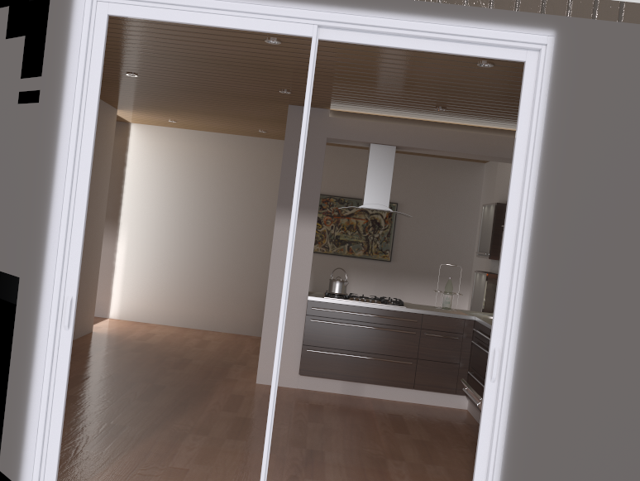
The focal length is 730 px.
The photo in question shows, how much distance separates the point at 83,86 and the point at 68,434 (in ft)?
7.96

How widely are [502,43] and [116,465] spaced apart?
3.20 m

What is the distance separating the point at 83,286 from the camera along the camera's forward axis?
8.21 meters

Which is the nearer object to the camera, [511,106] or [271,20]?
[271,20]

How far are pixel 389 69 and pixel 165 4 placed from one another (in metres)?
1.96

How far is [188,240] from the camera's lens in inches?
393

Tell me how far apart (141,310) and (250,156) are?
2590 mm

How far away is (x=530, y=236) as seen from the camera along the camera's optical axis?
360cm

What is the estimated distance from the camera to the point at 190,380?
6.84 meters

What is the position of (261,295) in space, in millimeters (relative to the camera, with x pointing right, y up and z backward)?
(-798, -757, -9995)

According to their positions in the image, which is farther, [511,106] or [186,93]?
[186,93]

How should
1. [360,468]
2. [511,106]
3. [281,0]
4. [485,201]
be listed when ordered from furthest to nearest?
1. [485,201]
2. [511,106]
3. [360,468]
4. [281,0]

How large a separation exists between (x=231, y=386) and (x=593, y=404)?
3903 mm

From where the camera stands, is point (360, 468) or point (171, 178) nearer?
point (360, 468)

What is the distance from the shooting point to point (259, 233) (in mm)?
9988

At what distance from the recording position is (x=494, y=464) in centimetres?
363

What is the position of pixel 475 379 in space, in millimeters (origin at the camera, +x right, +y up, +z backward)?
(1372, -1224, -6516)

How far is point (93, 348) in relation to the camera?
775cm

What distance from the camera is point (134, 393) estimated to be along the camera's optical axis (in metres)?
6.09

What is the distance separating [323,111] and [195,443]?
11.3 ft

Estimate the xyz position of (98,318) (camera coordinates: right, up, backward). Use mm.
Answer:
(-3016, -1059, -9887)

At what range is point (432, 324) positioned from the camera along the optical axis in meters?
6.99

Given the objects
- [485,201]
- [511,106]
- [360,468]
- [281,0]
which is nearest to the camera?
[281,0]
